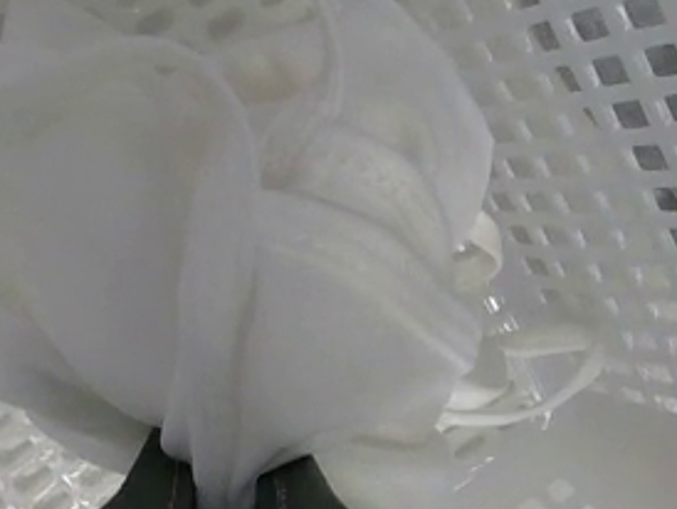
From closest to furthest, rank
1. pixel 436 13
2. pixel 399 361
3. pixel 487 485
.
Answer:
pixel 399 361, pixel 436 13, pixel 487 485

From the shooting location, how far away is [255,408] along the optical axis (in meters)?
0.117

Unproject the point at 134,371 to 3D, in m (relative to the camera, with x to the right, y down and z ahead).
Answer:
(-0.027, 0.016, 0.127)

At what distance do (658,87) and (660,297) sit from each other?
0.058 meters

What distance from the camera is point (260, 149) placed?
0.428ft

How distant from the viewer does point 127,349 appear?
12.8 cm

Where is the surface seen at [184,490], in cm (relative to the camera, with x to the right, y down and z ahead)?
(-1.8, 2.7, 10.8)

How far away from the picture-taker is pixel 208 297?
0.118 meters

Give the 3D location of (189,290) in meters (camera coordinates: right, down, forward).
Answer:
(-0.019, 0.005, 0.120)

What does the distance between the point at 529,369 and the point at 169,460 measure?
0.187m

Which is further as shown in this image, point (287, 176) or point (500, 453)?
point (500, 453)

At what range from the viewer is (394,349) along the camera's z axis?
12.2cm

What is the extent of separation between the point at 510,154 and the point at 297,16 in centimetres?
6.4

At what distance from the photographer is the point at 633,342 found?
252mm

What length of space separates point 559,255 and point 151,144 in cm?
14.7

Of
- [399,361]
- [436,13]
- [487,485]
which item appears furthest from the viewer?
[487,485]

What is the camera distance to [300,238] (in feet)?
0.396

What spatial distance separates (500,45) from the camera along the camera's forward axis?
226mm

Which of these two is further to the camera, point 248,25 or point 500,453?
point 500,453

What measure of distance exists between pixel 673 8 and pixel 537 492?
0.489 feet

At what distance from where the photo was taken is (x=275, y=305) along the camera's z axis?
0.389ft

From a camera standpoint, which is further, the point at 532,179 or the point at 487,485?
the point at 487,485

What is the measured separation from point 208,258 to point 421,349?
0.095 feet
